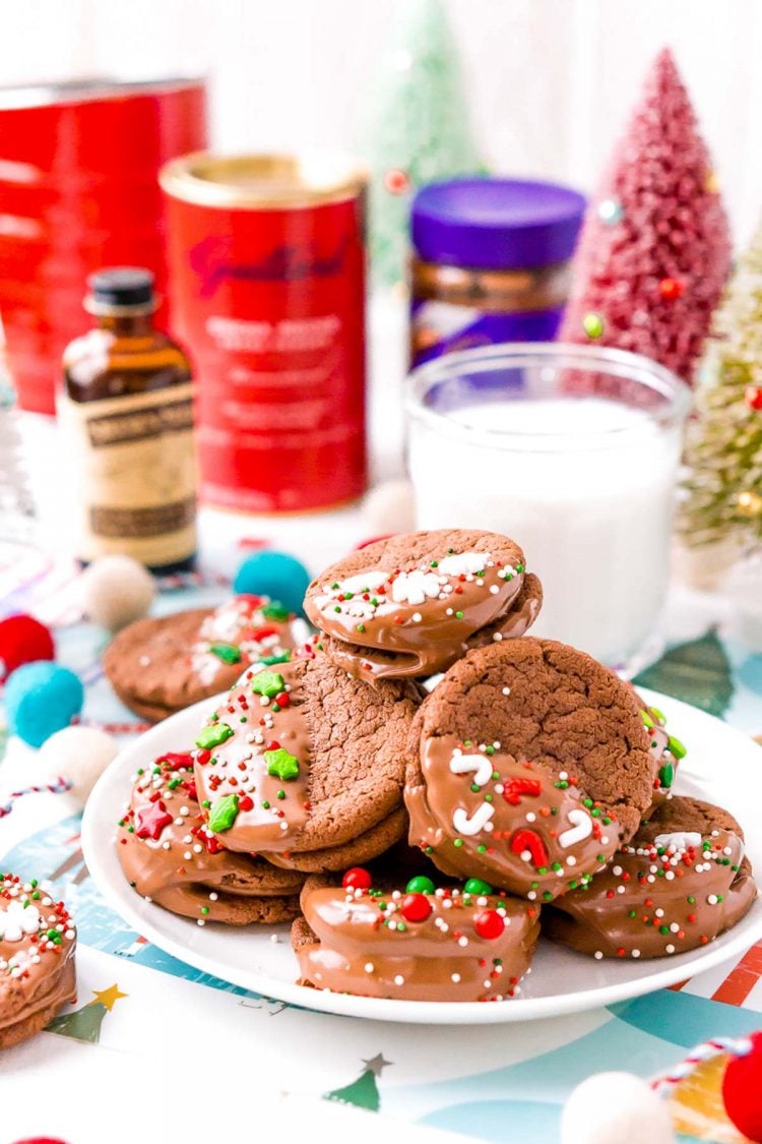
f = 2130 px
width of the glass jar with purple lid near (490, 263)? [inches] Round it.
3 in
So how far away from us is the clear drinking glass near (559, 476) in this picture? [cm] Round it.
71 cm
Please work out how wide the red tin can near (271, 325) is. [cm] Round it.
7 cm
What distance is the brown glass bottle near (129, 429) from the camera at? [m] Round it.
0.78 m
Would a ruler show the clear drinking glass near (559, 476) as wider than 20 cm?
no
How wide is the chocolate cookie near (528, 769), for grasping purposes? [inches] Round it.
3 in
